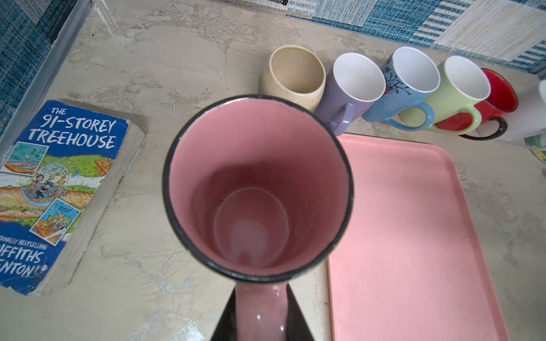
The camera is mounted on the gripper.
closer: pixel (337, 166) or pixel (483, 237)	pixel (337, 166)
pixel (359, 180) depth value	12.9 in
pixel (99, 75) depth estimate	12.4 in
